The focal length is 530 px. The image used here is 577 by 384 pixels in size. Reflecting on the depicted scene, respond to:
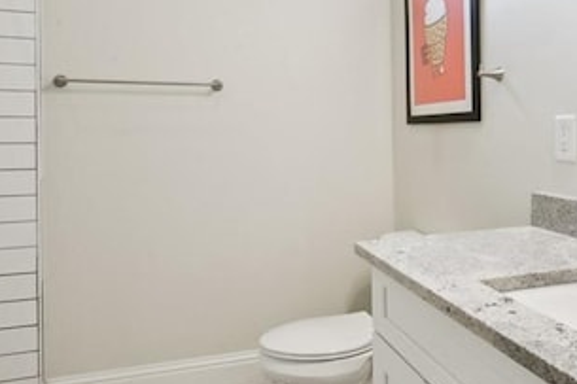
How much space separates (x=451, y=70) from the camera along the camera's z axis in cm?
184

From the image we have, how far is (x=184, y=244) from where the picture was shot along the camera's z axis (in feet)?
7.61

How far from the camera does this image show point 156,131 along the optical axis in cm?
225

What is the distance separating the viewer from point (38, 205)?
210cm

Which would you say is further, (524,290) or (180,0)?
(180,0)

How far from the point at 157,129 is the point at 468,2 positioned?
1319 millimetres

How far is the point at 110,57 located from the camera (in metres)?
2.18

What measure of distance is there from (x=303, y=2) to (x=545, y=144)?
1.34m

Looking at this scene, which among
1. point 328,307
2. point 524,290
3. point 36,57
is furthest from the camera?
point 328,307

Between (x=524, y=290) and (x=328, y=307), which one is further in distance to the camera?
(x=328, y=307)

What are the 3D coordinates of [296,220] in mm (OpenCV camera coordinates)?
(51, 118, 2401)

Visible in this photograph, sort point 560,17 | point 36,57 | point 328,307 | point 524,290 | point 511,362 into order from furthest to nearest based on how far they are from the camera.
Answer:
point 328,307 > point 36,57 > point 560,17 > point 524,290 > point 511,362

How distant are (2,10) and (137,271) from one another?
3.54 feet

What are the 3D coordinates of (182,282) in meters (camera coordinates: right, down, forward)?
(-0.41, 0.36, 2.33)

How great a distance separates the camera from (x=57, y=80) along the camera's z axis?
2077 mm

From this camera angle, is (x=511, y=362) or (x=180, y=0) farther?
(x=180, y=0)

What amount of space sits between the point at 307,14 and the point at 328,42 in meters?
0.15

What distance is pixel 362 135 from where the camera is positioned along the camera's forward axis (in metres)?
2.43

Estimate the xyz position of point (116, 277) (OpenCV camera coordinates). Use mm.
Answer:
(-657, 324, 2278)

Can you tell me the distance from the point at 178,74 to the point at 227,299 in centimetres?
97

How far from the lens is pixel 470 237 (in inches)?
50.1

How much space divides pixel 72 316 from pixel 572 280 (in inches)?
74.6

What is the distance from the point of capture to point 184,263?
2.33m
